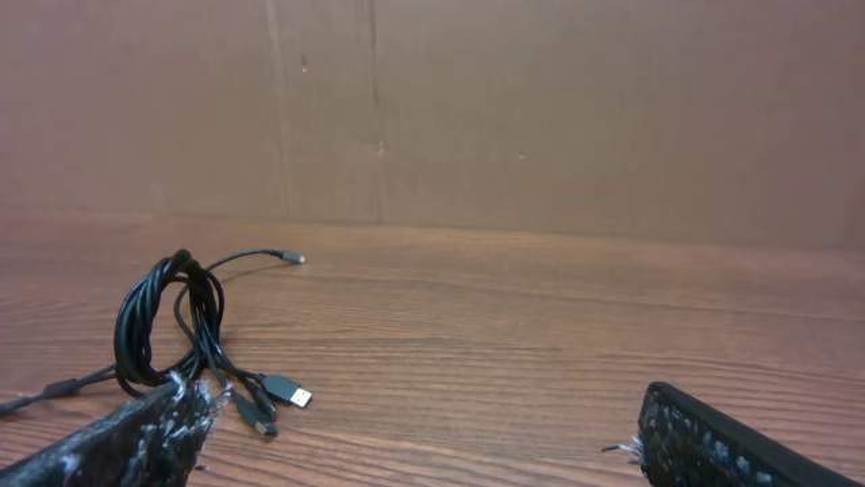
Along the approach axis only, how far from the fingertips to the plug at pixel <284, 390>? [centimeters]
The along-axis distance from the fingertips to the plug at pixel <284, 390> works out to 19.0 cm.
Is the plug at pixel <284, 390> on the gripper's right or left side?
Measured against the claw, the plug at pixel <284, 390> lies left.
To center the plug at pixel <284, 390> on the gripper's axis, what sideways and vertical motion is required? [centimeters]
The alignment correction needed for the plug at pixel <284, 390> in the tool frame is 11.4 cm to the left and 17.7 cm down.
